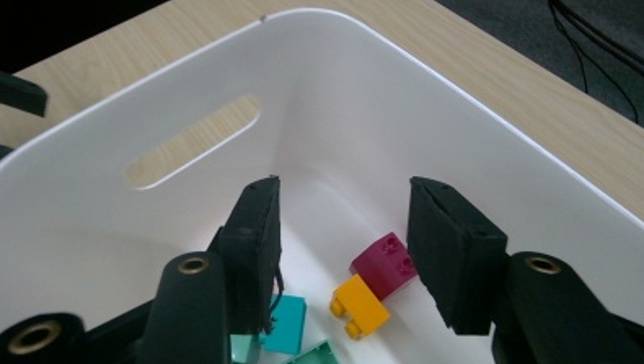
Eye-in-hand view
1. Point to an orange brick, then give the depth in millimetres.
(361, 307), 207 millimetres
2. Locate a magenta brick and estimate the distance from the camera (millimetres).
(385, 265), 225 millimetres
